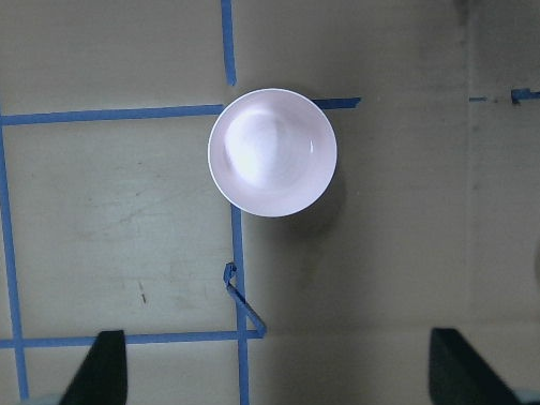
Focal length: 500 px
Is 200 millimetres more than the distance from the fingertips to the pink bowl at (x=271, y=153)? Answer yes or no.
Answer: no
